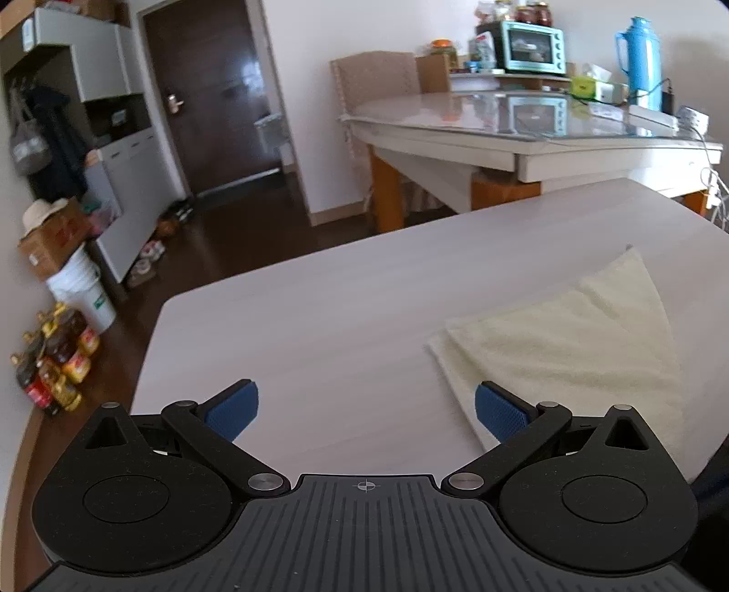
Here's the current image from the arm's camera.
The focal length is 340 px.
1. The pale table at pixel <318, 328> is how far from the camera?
29.1 centimetres
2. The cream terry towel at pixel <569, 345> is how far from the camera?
22.4 centimetres
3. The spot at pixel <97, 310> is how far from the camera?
143.6 centimetres
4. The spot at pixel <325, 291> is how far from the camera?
33.3 centimetres
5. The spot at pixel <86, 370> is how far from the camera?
120.2 centimetres
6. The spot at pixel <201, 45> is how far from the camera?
225.0 centimetres
